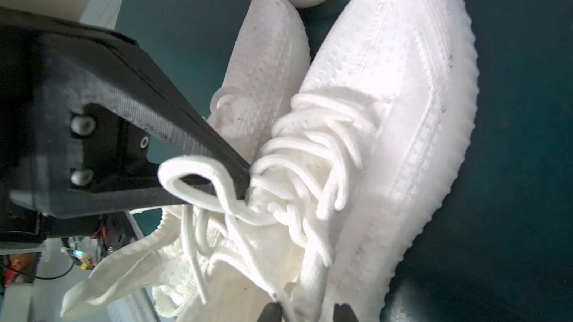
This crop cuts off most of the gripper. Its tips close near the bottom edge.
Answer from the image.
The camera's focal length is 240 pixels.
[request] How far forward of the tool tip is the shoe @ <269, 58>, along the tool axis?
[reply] Approx. 12.5 cm.
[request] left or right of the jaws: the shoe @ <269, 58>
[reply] Left!
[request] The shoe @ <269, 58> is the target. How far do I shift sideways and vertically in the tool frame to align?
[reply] Left by 2.3 cm, then up by 8.6 cm.
